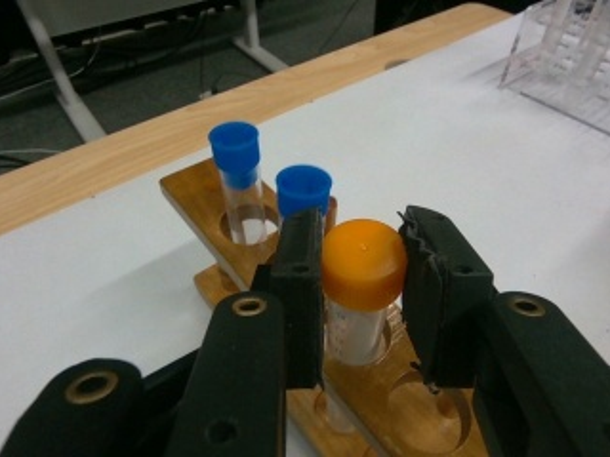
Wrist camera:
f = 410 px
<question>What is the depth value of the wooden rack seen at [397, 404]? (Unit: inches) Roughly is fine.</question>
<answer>Roughly 4 in from the viewpoint.</answer>
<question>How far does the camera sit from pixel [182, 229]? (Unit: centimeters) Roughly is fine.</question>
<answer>Its depth is about 27 cm.</answer>
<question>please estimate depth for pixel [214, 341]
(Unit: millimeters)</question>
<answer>Roughly 63 mm.</answer>
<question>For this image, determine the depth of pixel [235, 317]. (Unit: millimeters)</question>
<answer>The camera is 69 mm from pixel [235, 317].</answer>
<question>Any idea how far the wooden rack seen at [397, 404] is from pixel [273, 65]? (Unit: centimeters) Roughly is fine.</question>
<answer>I'd say 171 cm.</answer>
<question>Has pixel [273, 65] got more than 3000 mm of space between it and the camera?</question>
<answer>no</answer>
